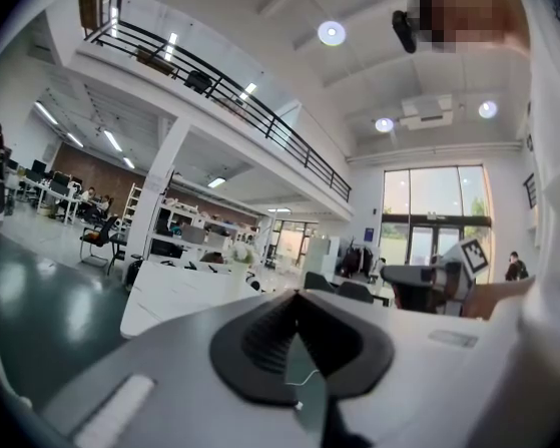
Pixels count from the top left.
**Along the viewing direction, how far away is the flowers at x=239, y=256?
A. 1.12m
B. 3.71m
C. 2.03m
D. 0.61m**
D

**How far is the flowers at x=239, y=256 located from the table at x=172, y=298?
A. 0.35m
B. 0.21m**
A

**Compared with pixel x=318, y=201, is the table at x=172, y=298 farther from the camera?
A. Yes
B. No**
B

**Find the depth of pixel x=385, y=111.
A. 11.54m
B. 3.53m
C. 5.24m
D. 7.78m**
B

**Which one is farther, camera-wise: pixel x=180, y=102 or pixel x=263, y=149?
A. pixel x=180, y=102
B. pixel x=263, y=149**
B

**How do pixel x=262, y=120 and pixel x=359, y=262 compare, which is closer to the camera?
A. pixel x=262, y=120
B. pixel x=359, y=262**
A

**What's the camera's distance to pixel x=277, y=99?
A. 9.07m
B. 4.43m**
B

